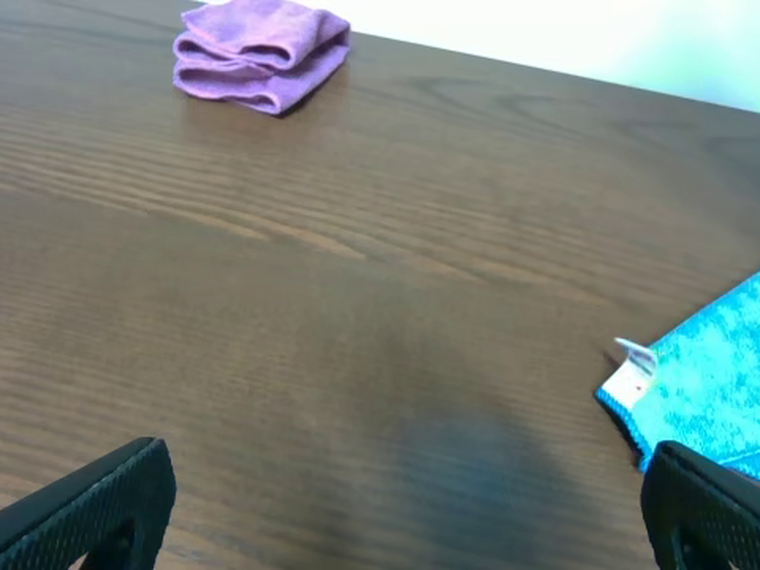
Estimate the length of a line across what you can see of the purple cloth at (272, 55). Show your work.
Actual size ≈ 12.5 cm
Edge pixels: (182, 35), (332, 69)
Size in pixels = √((332 - 182)² + (69 - 35)²) = 154 px
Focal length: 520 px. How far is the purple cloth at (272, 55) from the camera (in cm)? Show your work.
Distance = focal length · actual size / size in pixels = 520 · 12.5 / 154 = 42.2 cm
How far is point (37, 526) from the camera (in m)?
0.062
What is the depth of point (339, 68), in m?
0.497
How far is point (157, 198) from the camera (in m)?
0.333
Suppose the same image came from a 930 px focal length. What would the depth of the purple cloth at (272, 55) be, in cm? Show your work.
Distance = focal length · actual size / size in pixels = 930 · 12.5 / 154 = 75.5 cm
